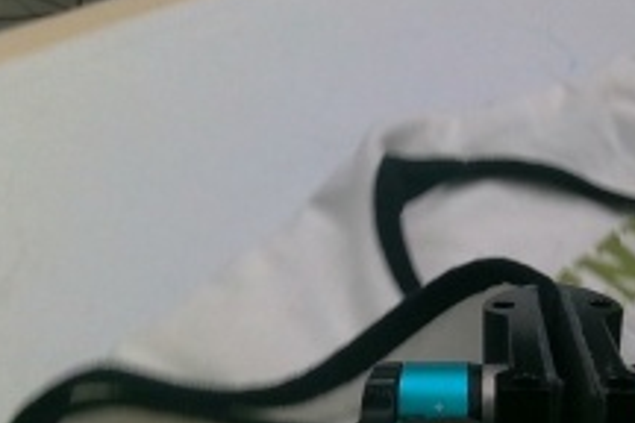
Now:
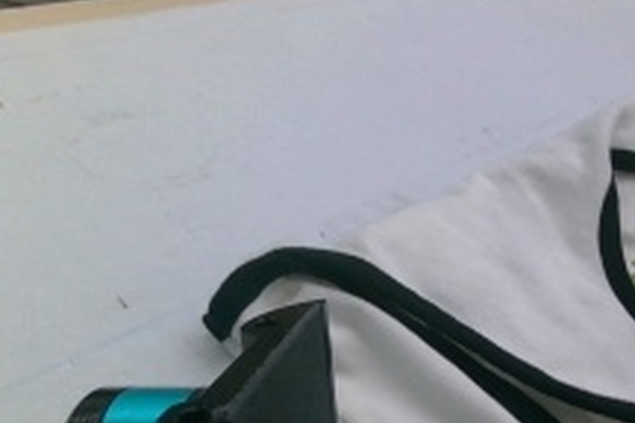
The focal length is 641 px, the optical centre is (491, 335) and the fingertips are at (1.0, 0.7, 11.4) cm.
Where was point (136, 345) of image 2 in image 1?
out of view
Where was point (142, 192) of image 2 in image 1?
out of view
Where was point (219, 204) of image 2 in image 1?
[10, 334]
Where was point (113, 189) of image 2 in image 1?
out of view
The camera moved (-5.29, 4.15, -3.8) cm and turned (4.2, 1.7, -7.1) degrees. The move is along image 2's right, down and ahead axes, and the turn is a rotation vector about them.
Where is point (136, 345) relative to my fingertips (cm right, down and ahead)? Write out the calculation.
In image 1: out of view, so can't triangulate
Depth ≈ 17.3 cm
Right of the camera = (x − centre x) × depth ÷ focal length = (136 − 491) × 17.3 ÷ 641 = -9.6 cm
Down from the camera = (y − centre y) × depth ÷ focal length = (345 − 335) × 17.3 ÷ 641 = 0.3 cm
Offset = (right, down, depth) − fingertips = (-9.6, 0.3, 17.3) − (1.0, 0.7, 11.4) = (-10.6, -0.4, 5.9) cm
Between the fingers? no
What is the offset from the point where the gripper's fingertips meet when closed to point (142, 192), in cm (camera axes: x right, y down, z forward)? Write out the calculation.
In image 1: out of view, so can't triangulate
Depth ≈ 22.1 cm
Right of the camera = (x − centre x) × depth ÷ focal length = (142 − 491) × 22.1 ÷ 641 = -12.0 cm
Down from the camera = (y − centre y) × depth ÷ focal length = (192 − 335) × 22.1 ÷ 641 = -4.9 cm
Offset = (right, down, depth) − fingertips = (-12.0, -4.9, 22.1) − (1.0, 0.7, 11.4) = (-13.0, -5.6, 10.7) cm
Between the fingers? no
